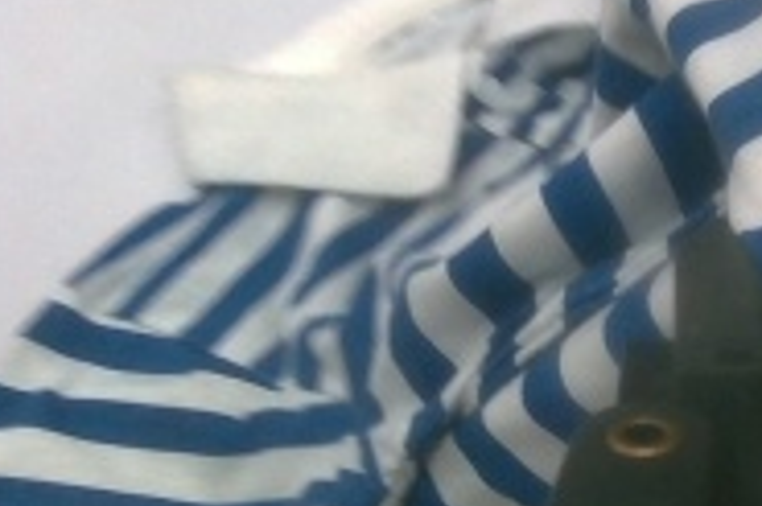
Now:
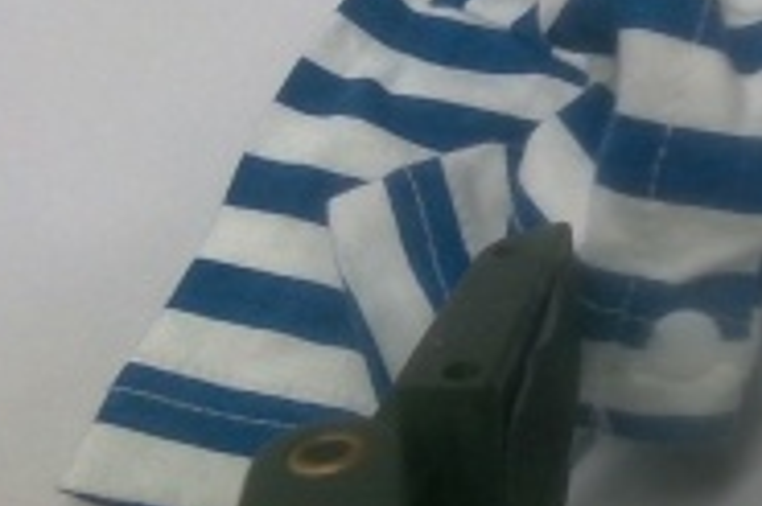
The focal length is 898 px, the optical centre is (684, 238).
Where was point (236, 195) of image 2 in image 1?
out of view
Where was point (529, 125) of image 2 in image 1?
[188, 419]
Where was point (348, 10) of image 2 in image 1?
[33, 333]
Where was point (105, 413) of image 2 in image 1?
out of view
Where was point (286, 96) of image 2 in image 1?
out of view
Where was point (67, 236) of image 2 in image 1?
out of view
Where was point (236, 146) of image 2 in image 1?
out of view
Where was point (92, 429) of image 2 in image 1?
out of view
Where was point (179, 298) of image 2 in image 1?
out of view
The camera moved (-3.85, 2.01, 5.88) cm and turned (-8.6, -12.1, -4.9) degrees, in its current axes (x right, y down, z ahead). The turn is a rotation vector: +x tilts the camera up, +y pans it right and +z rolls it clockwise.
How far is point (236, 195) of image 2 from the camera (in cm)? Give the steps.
Same point in image 1: out of view, so can't triangulate
Depth by eye ≈ 14.8 cm
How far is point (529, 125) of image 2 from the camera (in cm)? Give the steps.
Same point in image 1: (188, 419)
Lens distortion: small
With the camera's turn undone = (188, 419) rotated by (8.6, 12.1, 4.9) degrees = (411, 241)
Parallax in x = 411 - 529 = -118 px
Pixels from centre = 411 - 684 = -273 px
Depth = (focal length × move right - pixels from centre × move ahead) / parallax = (898 × (-3.85) - (-273) × 5.88) / (-118) = (-3457.3 - (-1605.24)) / (-118) = -1852.06 / (-118) = 15.7 cm
